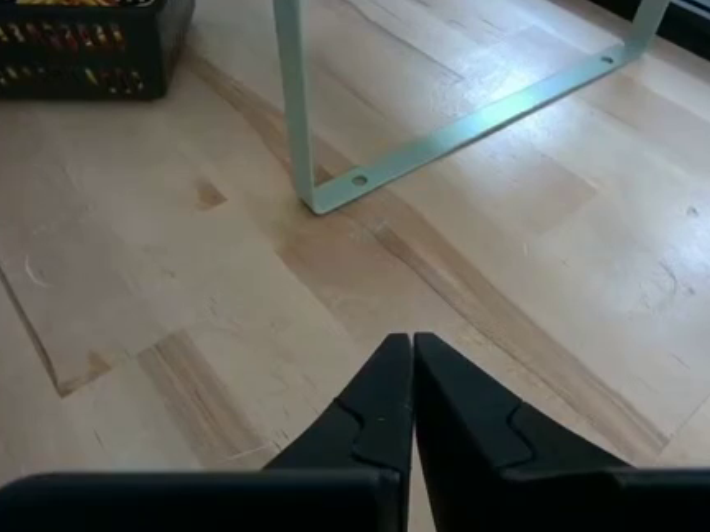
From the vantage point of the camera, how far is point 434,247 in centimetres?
21.3

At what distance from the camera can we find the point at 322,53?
0.972ft

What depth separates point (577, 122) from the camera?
26.3 cm

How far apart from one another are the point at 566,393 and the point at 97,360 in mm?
158

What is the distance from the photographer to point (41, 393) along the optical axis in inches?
6.86

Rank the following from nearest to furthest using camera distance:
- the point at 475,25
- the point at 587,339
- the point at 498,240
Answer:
the point at 587,339, the point at 498,240, the point at 475,25

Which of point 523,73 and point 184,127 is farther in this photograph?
point 523,73

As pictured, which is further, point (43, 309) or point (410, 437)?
point (43, 309)

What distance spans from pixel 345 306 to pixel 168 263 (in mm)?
71

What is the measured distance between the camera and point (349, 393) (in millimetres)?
78

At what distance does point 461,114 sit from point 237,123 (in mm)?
110

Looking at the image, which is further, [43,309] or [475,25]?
[475,25]

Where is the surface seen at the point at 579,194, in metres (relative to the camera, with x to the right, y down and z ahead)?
(0.099, -0.032, 0.232)

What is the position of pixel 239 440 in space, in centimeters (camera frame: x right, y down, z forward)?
(-3.6, 5.4, 16.6)

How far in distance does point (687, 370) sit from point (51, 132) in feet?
0.935

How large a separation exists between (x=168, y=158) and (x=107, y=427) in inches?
4.91

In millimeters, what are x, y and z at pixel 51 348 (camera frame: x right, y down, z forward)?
(-103, 28, 184)

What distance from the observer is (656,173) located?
241 mm

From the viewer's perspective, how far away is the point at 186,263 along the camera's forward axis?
20.7cm

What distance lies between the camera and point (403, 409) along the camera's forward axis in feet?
0.236

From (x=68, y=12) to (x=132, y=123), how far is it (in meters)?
0.051

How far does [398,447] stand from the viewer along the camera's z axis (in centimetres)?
6.2

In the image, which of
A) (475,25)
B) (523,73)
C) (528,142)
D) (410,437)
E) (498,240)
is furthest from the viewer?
(475,25)
